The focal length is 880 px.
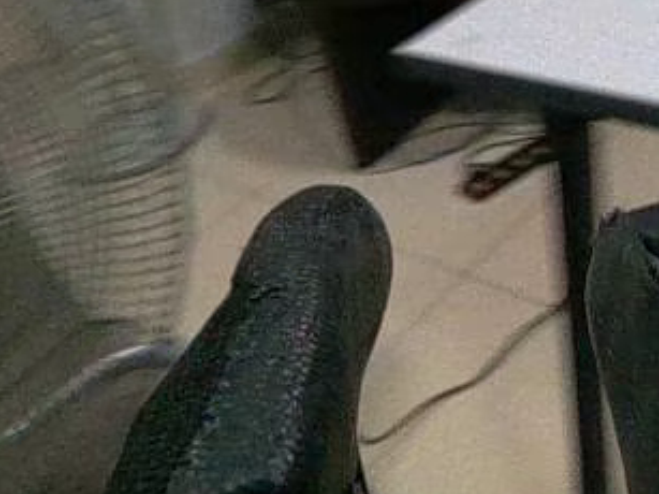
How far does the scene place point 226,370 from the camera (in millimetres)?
69

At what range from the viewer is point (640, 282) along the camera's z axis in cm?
8.3

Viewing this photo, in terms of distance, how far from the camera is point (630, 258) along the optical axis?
87mm

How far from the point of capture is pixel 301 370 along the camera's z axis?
0.068 m

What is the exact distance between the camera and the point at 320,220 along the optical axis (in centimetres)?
9.1

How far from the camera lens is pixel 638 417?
8.4 cm

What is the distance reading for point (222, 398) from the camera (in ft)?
0.218

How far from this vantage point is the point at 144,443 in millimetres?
66

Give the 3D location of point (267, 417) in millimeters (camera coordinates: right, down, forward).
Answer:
(-4, 12, 64)

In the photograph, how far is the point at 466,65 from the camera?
0.479 meters
